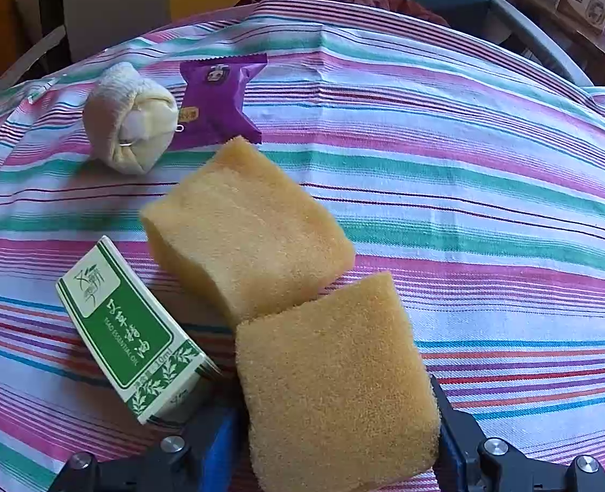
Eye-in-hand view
the purple snack packet depth (from camera) (centimetres) ... 17
pixel of the striped cloth ... 524,218
rolled cream cloth position in the image ... 130,118
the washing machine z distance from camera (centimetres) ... Washing machine not found
the yellow sponge at 335,396 camera depth (centimetres) ... 8
